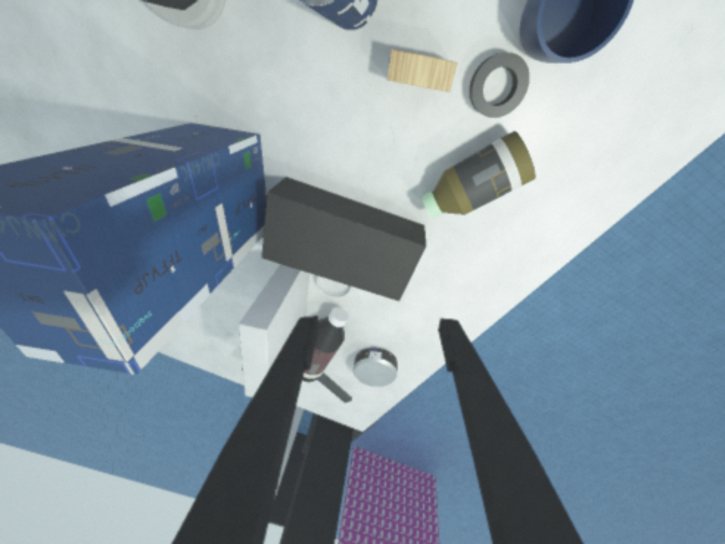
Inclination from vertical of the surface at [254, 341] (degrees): 90
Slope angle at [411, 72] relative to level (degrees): 0
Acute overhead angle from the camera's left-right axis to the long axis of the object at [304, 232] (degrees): 16
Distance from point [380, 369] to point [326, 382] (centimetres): 15
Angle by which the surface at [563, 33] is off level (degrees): 0
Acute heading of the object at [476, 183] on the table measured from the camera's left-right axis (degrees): 34
